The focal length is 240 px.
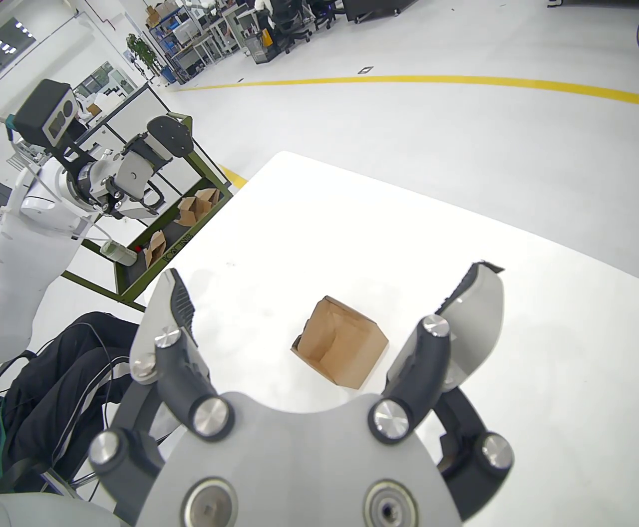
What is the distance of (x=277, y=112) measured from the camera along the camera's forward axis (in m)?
2.660

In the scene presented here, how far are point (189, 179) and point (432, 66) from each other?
212.2cm

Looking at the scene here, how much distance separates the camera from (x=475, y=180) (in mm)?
1138

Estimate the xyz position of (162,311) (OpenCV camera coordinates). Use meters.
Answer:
(-0.057, 0.022, 0.095)

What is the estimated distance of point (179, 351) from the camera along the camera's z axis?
0.269 ft

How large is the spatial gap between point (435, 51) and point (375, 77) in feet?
1.795

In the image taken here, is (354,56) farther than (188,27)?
No

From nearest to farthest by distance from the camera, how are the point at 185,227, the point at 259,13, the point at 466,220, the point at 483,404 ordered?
the point at 483,404 → the point at 466,220 → the point at 185,227 → the point at 259,13

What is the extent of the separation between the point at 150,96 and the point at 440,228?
1.869m

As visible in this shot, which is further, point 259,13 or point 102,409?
point 259,13

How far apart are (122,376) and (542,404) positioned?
3.193 ft

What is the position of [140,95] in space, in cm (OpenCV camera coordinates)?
(-102.5, -98.5, 143.7)

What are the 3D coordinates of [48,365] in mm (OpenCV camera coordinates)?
(-802, 346, 702)

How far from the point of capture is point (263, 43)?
11.801 feet

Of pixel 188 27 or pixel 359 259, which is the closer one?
pixel 359 259

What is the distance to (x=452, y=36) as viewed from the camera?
1.989 metres

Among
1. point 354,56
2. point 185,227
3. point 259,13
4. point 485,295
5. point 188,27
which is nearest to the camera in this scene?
point 485,295

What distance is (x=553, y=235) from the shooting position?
0.852 metres

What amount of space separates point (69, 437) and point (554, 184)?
6.257ft

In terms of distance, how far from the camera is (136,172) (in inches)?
12.18

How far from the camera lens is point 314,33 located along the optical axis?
12.308 ft

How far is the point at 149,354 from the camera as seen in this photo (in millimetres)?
83

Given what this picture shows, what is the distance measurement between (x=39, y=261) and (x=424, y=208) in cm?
64.4
